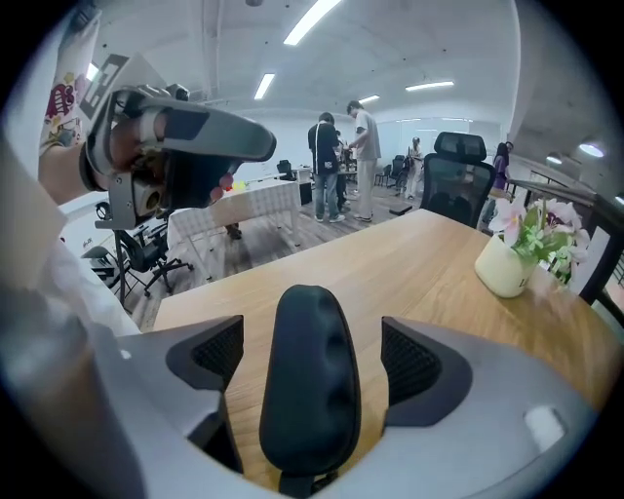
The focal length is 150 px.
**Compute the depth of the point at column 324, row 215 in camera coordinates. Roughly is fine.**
2.7 metres

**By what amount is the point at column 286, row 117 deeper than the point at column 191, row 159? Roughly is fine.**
4.1 metres

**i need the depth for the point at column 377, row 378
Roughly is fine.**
0.1 metres

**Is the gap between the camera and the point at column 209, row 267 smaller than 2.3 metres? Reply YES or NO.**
YES

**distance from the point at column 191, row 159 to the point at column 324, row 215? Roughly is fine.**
2.7 metres

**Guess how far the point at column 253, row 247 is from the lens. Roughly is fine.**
2.1 metres

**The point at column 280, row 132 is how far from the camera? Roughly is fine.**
4.4 metres

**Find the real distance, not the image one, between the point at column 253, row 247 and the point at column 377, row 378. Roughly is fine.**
2.2 metres

